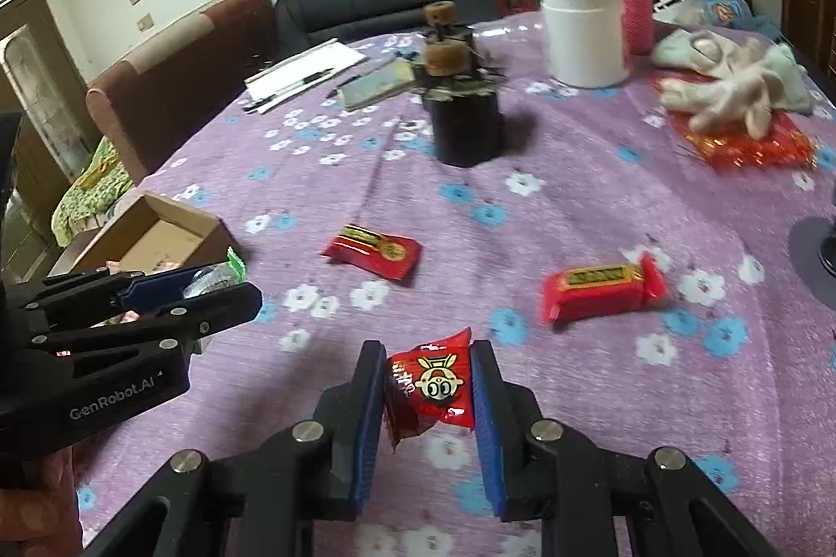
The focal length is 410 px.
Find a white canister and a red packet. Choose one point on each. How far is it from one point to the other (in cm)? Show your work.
White canister: pixel (582, 9), depth ≈ 31.2 cm
Red packet: pixel (390, 258), depth ≈ 25.5 cm
Gap in the image plane ≈ 28.0 cm
Depth gap = 31.2 − 25.5 = 5.7 cm
Distance = √(gap in the image plane² + depth gap²) = √(28.0² + 5.7²) = 28.6 cm
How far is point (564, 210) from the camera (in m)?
0.26
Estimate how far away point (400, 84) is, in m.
0.46
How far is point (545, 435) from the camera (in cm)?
7.2
